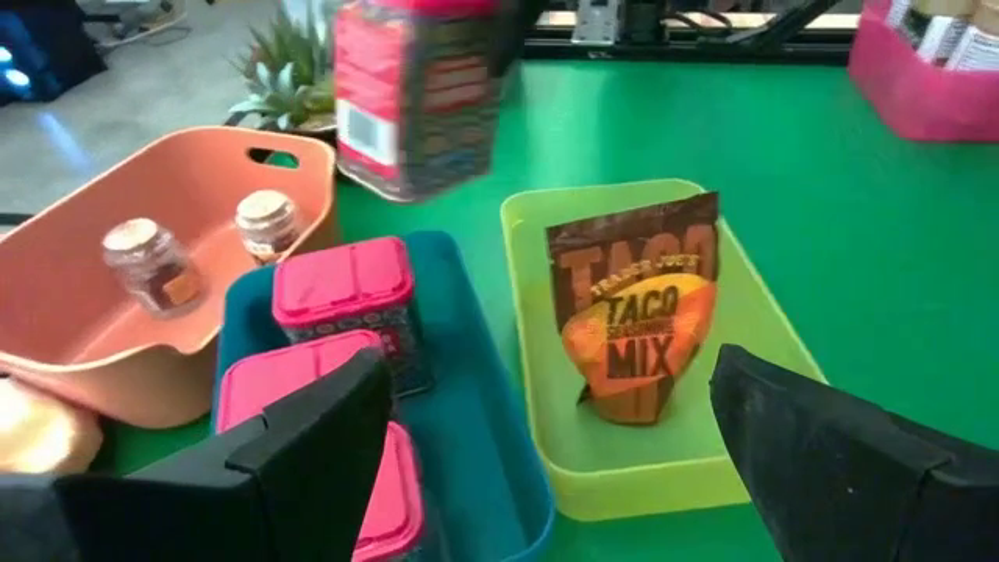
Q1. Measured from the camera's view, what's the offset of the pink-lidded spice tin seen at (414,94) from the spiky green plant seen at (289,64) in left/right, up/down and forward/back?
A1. 0.135 m right, 0.102 m down, 0.205 m back

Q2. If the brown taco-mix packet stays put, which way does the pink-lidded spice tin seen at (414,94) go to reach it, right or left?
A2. right

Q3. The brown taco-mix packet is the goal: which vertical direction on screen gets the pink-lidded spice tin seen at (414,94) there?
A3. down

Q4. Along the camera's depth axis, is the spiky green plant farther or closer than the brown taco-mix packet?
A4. farther

